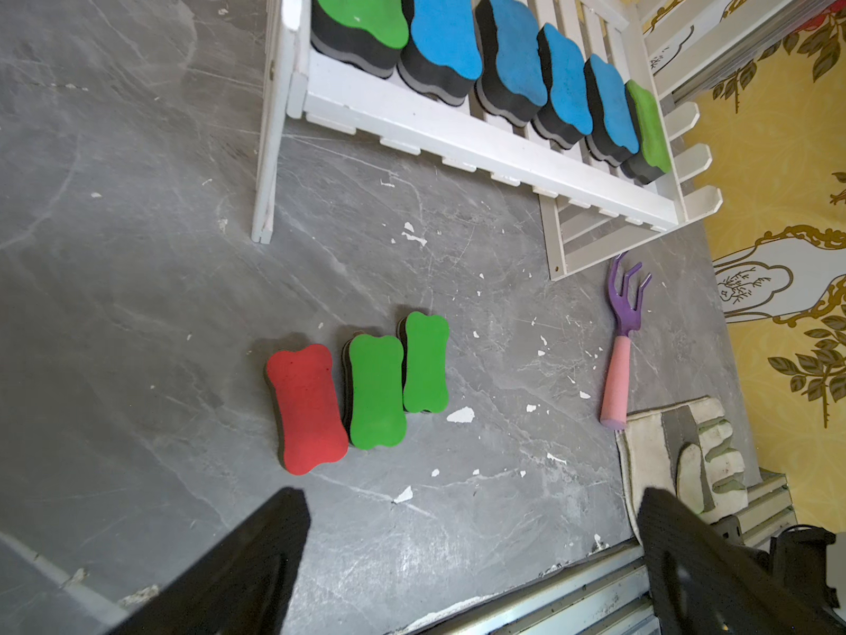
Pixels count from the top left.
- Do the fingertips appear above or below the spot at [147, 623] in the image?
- above
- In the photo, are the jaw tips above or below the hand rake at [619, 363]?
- below
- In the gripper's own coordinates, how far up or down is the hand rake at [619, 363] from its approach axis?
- down by 0.147 metres
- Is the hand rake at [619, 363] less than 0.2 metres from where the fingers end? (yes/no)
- no
